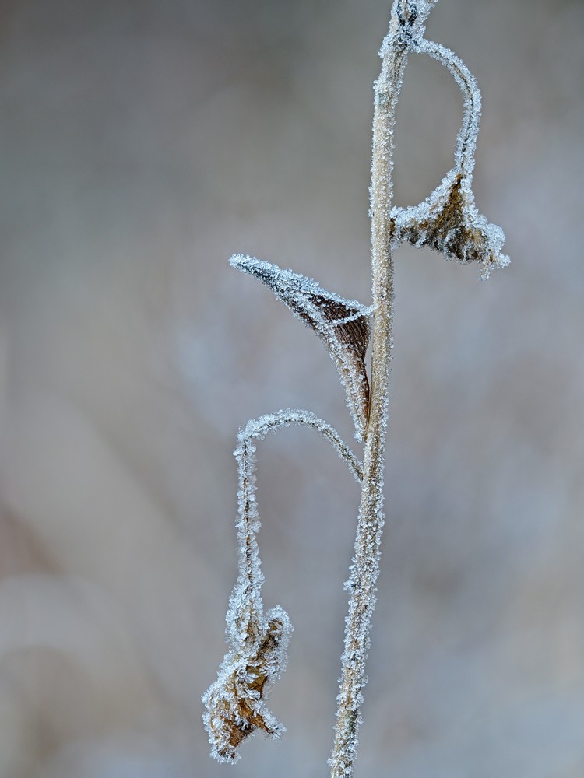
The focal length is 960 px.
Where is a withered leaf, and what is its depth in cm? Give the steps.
Location: (326, 324)
Opposite edges: (240, 254), (368, 408)
Size in pixels = sqrt((368 - 240)**2 + (408 - 254)**2) = 200 px
True size ~ 2.9 cm
Distance = focal length * true size / size in pixels = 960 * 2.9 / 200 = 13.9 cm
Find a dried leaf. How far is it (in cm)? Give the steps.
Location: (454, 192)
Opposite edges: (449, 50), (454, 257)
Size in pixels = sqrt((454 - 449)**2 + (257 - 50)**2) = 207 px
True size ~ 3.0 cm
Distance = focal length * true size / size in pixels = 960 * 3.0 / 207 = 13.9 cm
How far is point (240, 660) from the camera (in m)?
0.138
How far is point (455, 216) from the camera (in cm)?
13.7
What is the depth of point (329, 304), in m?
0.138
